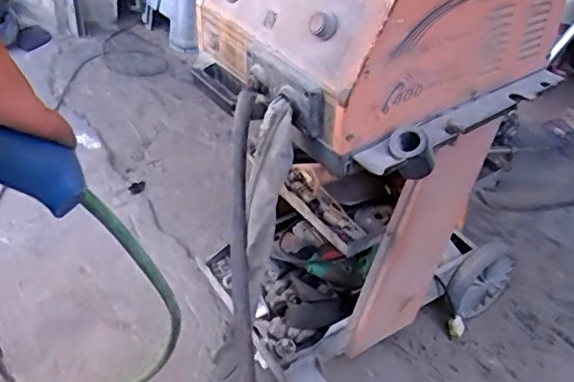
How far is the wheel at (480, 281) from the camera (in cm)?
128.7
